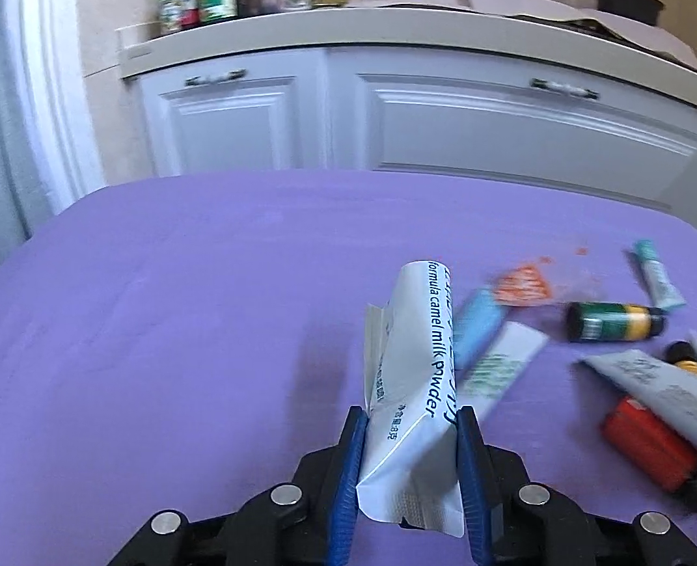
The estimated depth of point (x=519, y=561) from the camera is 5.3 centimetres.
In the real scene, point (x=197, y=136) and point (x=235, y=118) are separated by 9.4 centimetres, point to point.
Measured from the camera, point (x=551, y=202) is 34.3 centimetres away.
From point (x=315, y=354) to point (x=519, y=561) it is 16.5 centimetres.
